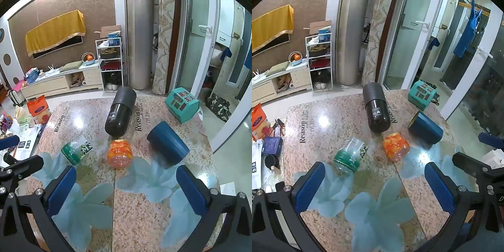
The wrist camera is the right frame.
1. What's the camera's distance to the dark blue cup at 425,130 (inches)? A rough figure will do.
about 14 inches
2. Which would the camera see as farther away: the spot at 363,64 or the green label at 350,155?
the spot at 363,64
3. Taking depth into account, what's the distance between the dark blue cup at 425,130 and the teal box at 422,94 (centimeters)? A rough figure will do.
about 16 centimeters
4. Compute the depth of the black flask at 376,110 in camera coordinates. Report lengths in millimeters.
about 348 millimeters
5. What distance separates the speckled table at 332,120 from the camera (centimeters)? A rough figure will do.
about 38 centimeters
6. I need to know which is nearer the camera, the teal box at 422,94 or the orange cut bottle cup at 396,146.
the orange cut bottle cup
